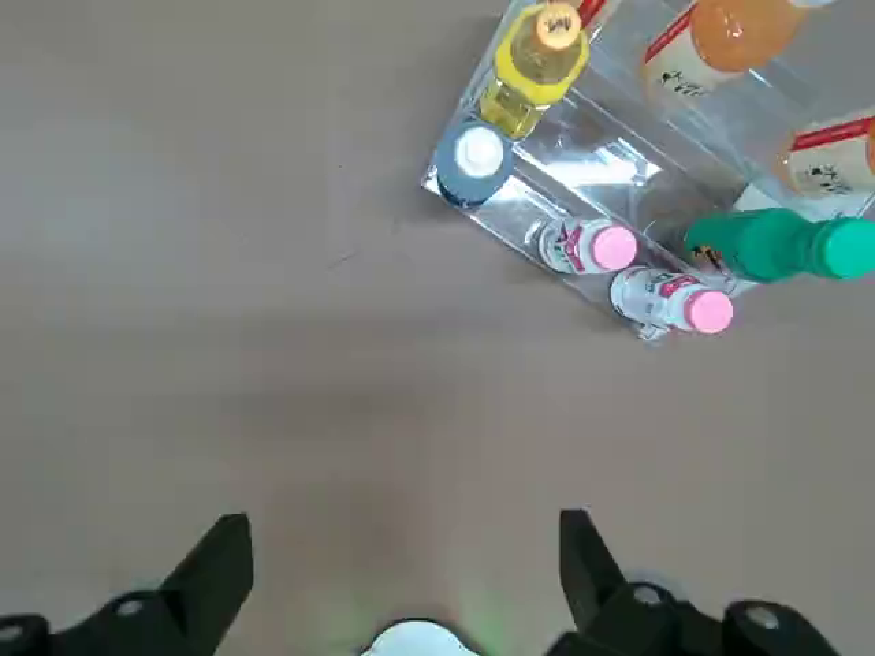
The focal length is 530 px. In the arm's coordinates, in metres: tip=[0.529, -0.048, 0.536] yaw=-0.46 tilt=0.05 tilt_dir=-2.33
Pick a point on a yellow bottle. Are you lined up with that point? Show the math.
Yellow bottle: at (542, 55)
Going straight down, the gripper lands at: (440, 305)
Offset right in the picture ≈ 0.075 m
Offset up in the picture ≈ 0.202 m
Picture right, in the arm's axes = (cos(yaw), sin(yaw)) = (cos(-0.46), sin(-0.46)) = (0.896, -0.444)
Picture up, in the arm's axes = (-sin(yaw), cos(yaw)) = (0.444, 0.896)
Move = offset right × picture right + offset up × picture up = 0.075 × (0.896, -0.444) + 0.202 × (0.444, 0.896) = (0.157, 0.148) m
Target = tip + move = (0.529, -0.048) + (0.157, 0.148) = (0.686, 0.100) m
Distance to move = √(0.157² + 0.148²) = 0.216 m
Lined up (within 0.02 m)? 0.216 ≥ 0.02, so no
